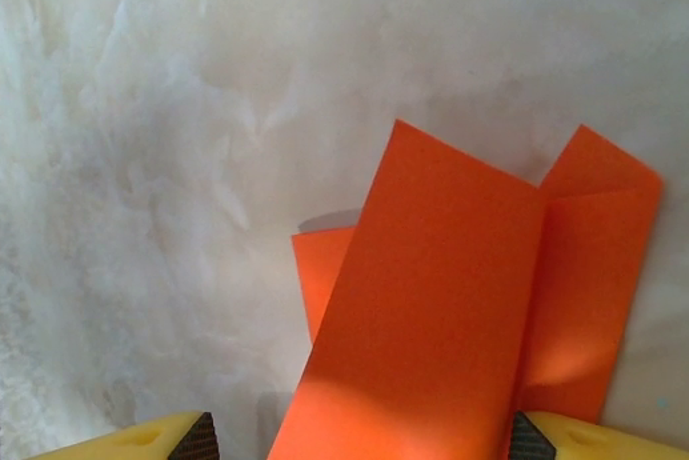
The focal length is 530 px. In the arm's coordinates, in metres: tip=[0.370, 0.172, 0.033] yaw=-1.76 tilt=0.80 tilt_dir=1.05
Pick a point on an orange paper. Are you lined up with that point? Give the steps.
Orange paper: pixel (383, 459)
Spot straight below the gripper: (364, 437)
Gap right in the picture ≈ 0.004 m
Gap up in the picture ≈ -0.003 m
Picture right, in the arm's axes = (cos(yaw), sin(yaw)) = (cos(-1.76), sin(-1.76)) = (-0.188, -0.982)
Picture up, in the arm's axes = (-sin(yaw), cos(yaw)) = (0.982, -0.188)
Move = gap right × picture right + gap up × picture up = 0.004 × (-0.188, -0.982) + (-0.003) × (0.982, -0.188) = (-0.004, -0.003) m
Goal = tip + move = (0.370, 0.172) + (-0.004, -0.003) = (0.366, 0.169) m
Distance to move = √((-0.004)² + (-0.003)²) = 0.005 m
Lined up (within 0.02 m)? 0.005 < 0.02, so yes
